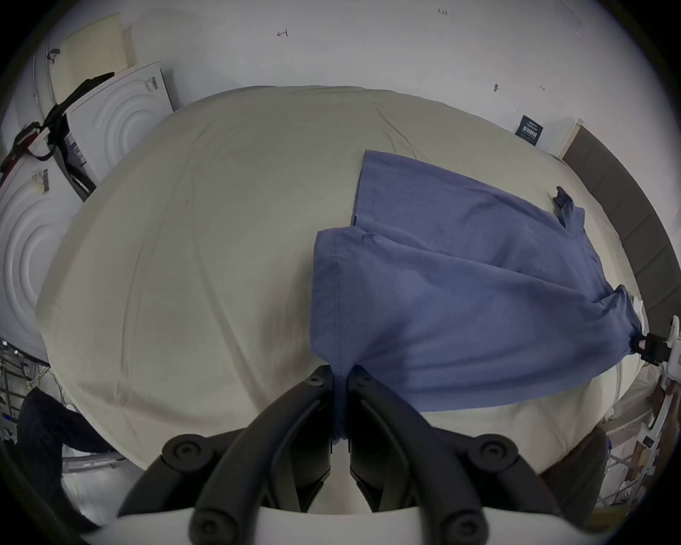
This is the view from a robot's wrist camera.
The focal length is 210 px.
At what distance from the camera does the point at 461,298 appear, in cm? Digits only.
17.0
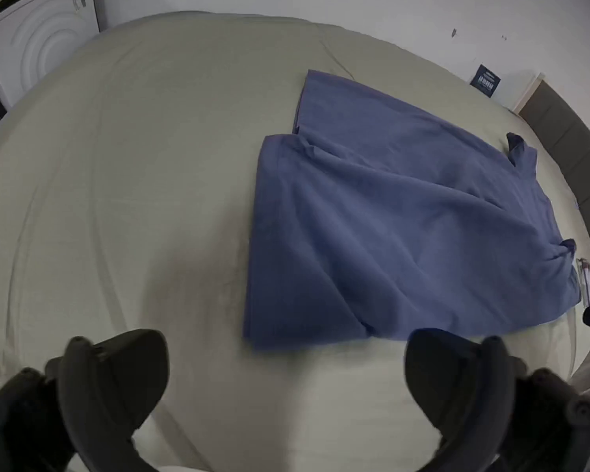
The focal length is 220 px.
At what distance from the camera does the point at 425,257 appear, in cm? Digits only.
16.9
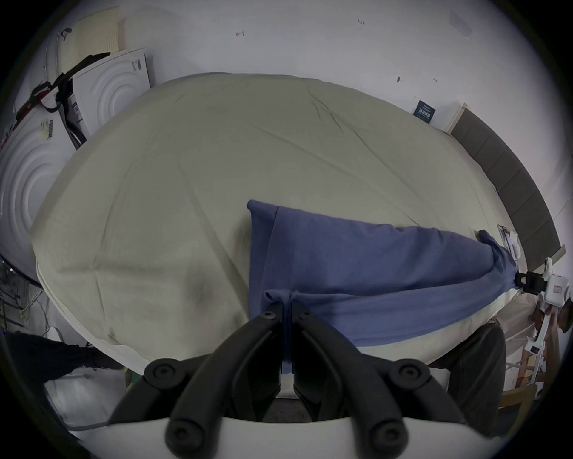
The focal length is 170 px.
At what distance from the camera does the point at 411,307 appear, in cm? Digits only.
14.2
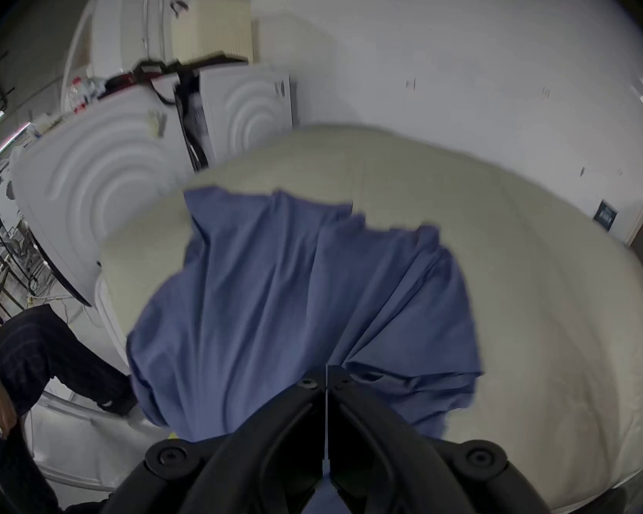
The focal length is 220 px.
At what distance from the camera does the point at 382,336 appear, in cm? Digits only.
18.8
